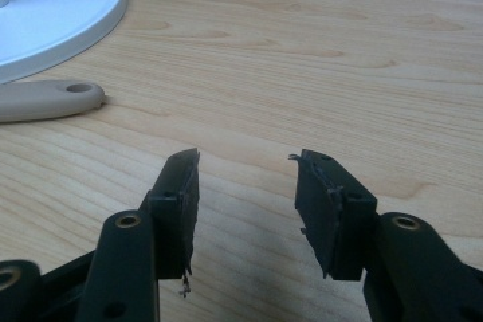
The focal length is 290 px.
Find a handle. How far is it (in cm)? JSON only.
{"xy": [14, 102], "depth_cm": 15.8}
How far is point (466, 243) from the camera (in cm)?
11.7
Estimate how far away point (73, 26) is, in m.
0.215
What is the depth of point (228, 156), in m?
0.149
